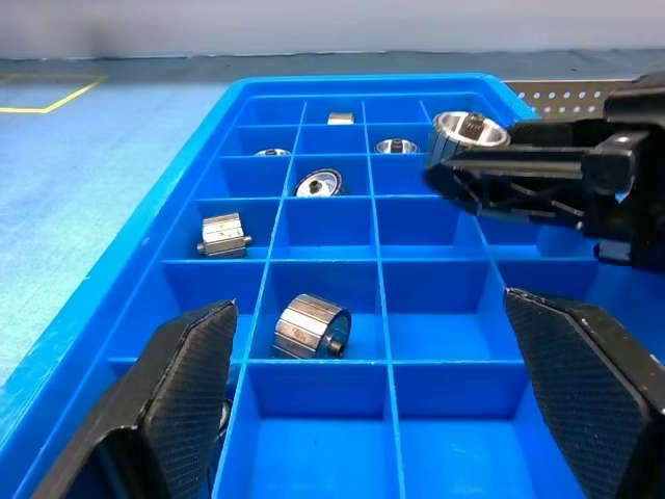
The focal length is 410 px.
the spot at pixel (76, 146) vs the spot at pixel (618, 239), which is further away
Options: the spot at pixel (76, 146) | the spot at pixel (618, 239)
the spot at pixel (76, 146)
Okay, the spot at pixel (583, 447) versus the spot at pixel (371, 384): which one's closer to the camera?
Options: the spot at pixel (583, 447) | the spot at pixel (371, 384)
the spot at pixel (583, 447)
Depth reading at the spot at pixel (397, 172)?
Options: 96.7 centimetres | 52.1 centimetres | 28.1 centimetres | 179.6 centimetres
28.1 centimetres
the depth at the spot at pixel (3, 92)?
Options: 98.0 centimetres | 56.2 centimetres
56.2 centimetres
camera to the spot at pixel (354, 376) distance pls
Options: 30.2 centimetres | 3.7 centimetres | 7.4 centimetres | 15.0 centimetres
15.0 centimetres
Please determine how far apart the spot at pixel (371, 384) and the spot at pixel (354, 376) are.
0.8 centimetres
